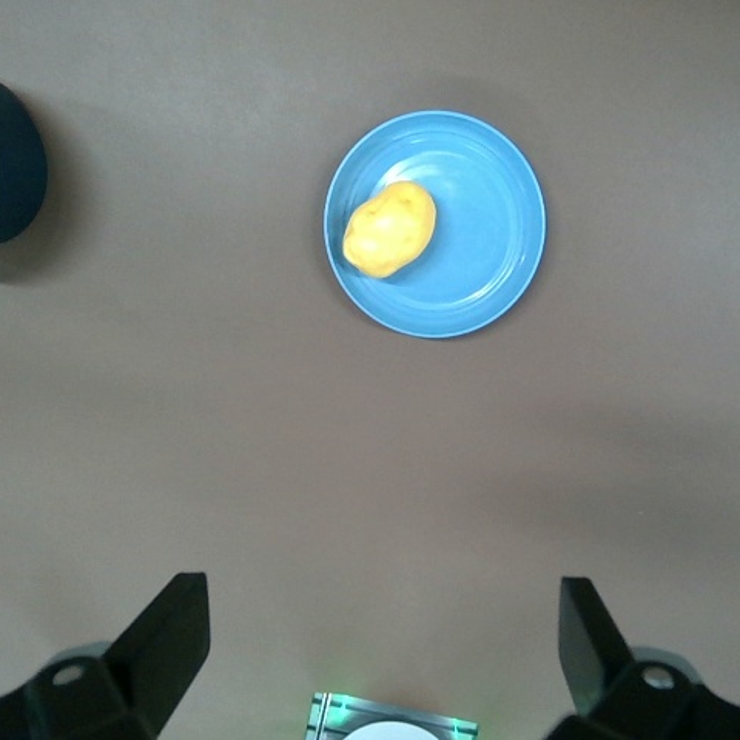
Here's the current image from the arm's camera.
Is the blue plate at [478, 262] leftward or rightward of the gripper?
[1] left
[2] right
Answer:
[2]
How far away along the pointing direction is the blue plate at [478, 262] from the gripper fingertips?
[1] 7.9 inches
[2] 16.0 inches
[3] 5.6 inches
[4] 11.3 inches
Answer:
[2]
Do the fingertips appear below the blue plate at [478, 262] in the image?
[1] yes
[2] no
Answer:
[1]
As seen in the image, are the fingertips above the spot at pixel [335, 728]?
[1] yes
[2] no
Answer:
[1]
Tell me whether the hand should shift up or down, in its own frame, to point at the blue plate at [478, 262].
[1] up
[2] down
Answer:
[1]
